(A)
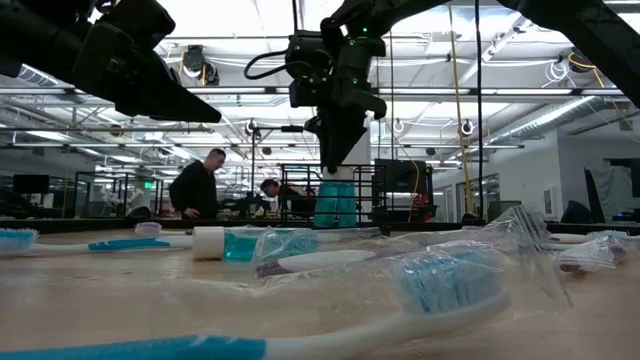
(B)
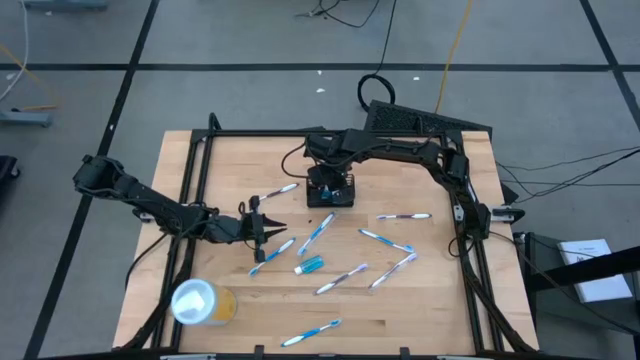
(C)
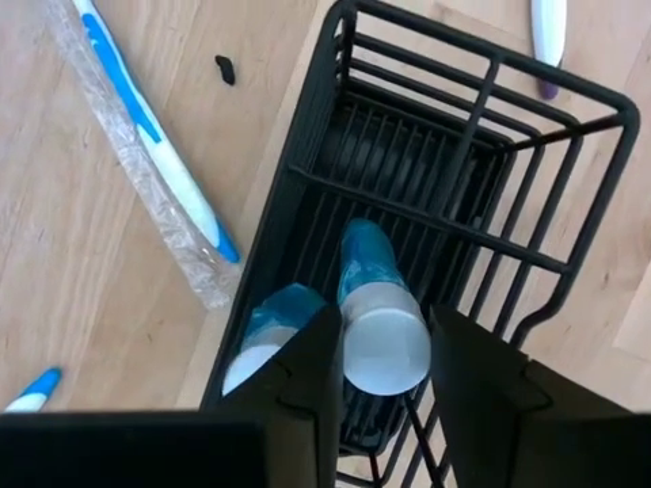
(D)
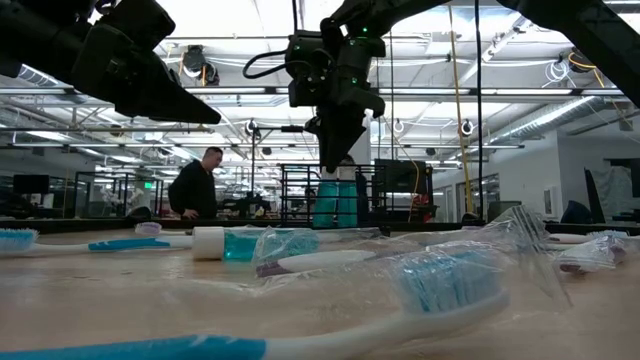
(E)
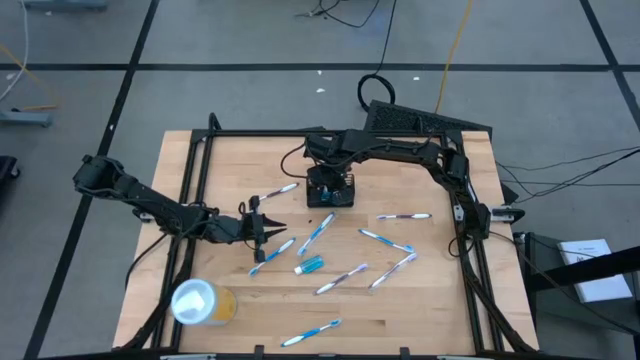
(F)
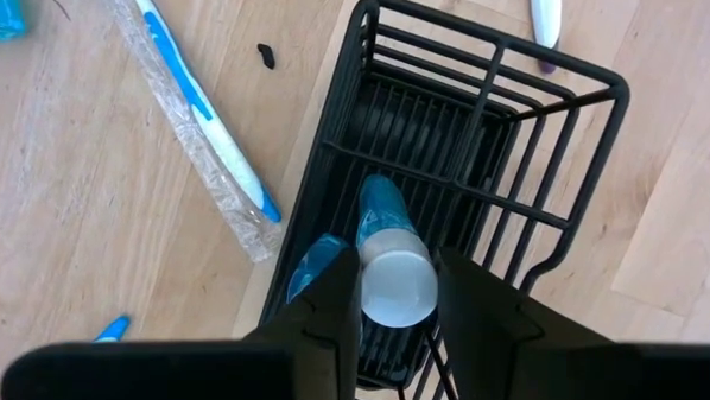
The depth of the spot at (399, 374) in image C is 10 cm.
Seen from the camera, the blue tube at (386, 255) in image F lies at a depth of 10 cm.
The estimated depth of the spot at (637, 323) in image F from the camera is 21 cm.
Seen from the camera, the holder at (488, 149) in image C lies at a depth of 18 cm.
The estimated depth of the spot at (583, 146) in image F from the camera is 20 cm.
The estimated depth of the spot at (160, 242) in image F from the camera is 21 cm.
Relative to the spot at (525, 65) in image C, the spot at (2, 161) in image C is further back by 10 cm.
